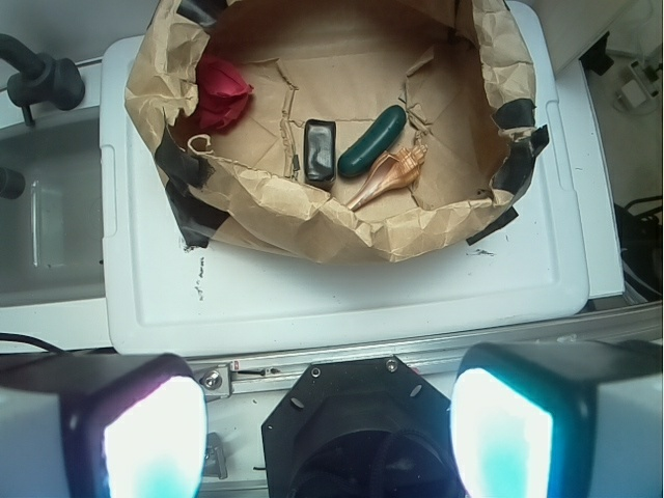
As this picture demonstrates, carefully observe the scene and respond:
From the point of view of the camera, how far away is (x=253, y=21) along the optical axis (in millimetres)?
288

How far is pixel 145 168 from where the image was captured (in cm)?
30.5

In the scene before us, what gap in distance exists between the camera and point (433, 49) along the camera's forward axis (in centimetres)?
29.9

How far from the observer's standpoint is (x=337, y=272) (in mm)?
297
